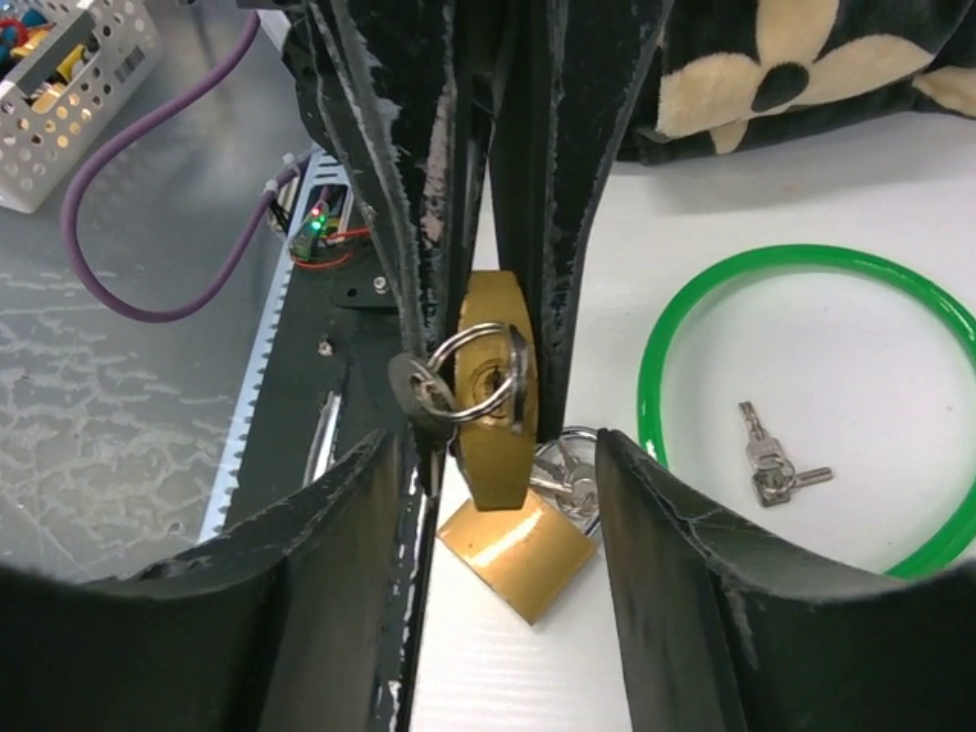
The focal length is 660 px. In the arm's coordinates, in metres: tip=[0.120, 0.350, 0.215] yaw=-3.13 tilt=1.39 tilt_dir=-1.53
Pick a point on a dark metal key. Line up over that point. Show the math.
Dark metal key: pixel (407, 389)
Spot straight below the gripper: (497, 442)
Offset right in the picture ≈ -0.007 m
Offset up in the picture ≈ -0.012 m, ignoring height (the point only appears above the landing spot because of the viewpoint)
Picture right, in the arm's axes = (cos(yaw), sin(yaw)) = (cos(-3.13), sin(-3.13)) = (-1.000, -0.012)
Picture up, in the arm's axes = (-sin(yaw), cos(yaw)) = (0.012, -1.000)
Move = offset right × picture right + offset up × picture up = -0.007 × (-1.000, -0.012) + (-0.012) × (0.012, -1.000) = (0.007, 0.012) m
Target = tip + move = (0.120, 0.350) + (0.007, 0.012) = (0.127, 0.362) m
Length of the move = √(0.007² + 0.012²) = 0.014 m
Lined up already (within 0.02 m)? 0.014 < 0.02, so yes
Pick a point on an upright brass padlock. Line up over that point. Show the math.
Upright brass padlock: pixel (494, 459)
Spot straight below the gripper: (497, 442)
Offset right in the picture ≈ 0.006 m
Offset up in the picture ≈ -0.022 m
Picture right, in the arm's axes = (cos(yaw), sin(yaw)) = (cos(-3.13), sin(-3.13)) = (-1.000, -0.012)
Picture up, in the arm's axes = (-sin(yaw), cos(yaw)) = (0.012, -1.000)
Move = offset right × picture right + offset up × picture up = 0.006 × (-1.000, -0.012) + (-0.022) × (0.012, -1.000) = (-0.006, 0.022) m
Target = tip + move = (0.120, 0.350) + (-0.006, 0.022) = (0.114, 0.372) m
Length of the move = √((-0.006)² + 0.022²) = 0.023 m
Lined up already (within 0.02 m)? 0.023 ≥ 0.02, so no
